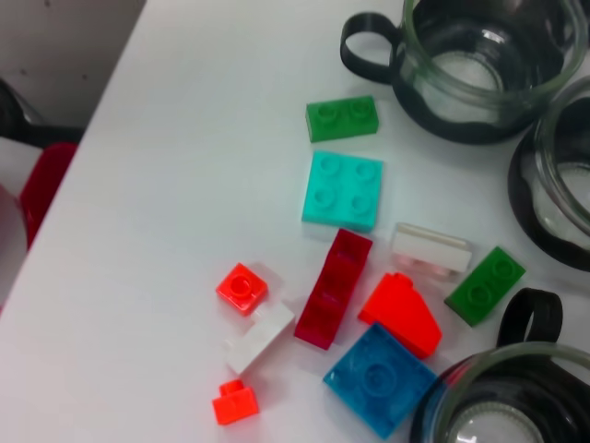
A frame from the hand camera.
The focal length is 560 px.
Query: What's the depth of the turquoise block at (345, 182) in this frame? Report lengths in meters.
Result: ~0.243 m
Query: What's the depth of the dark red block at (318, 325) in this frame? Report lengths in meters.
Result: ~0.219 m
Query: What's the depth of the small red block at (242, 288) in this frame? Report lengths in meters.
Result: ~0.227 m
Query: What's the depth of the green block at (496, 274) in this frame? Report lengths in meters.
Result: ~0.230 m
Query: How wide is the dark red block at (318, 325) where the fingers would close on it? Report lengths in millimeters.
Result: ~14 mm
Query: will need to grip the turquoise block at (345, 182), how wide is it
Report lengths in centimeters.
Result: ~3.1 cm
